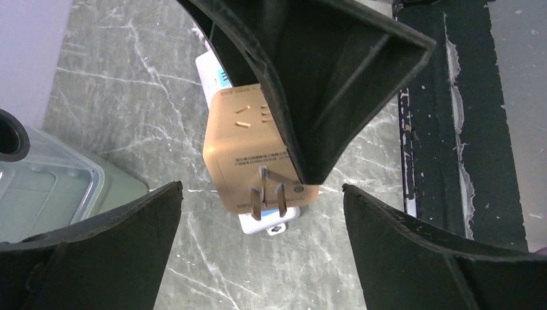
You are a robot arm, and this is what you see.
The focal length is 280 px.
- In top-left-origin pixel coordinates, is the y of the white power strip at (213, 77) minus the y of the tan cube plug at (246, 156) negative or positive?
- Negative
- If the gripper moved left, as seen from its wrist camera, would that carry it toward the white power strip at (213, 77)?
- Yes
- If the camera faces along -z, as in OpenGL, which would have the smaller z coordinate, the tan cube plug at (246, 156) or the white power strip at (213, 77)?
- The white power strip
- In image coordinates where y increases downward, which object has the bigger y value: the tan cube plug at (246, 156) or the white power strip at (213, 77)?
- The tan cube plug
